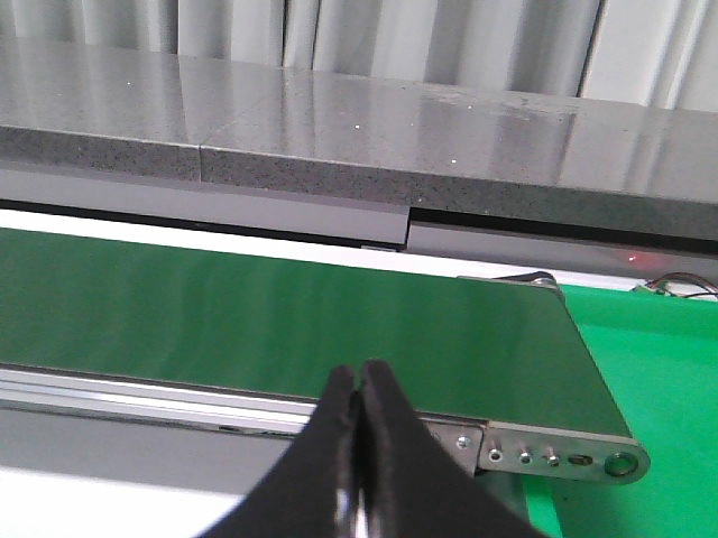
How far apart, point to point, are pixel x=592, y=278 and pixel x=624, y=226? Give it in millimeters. 63 mm
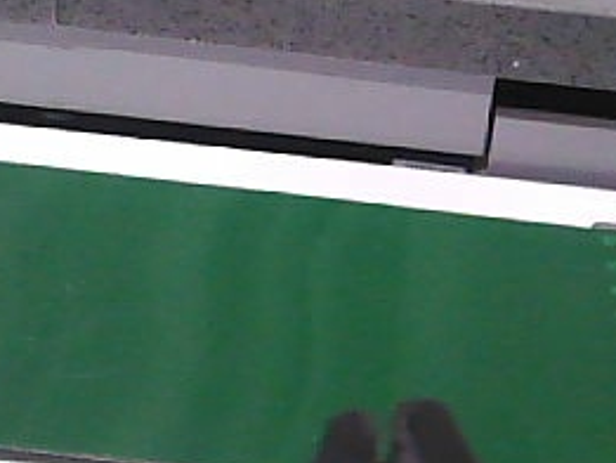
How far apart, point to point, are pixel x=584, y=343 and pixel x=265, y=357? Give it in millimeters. 96 mm
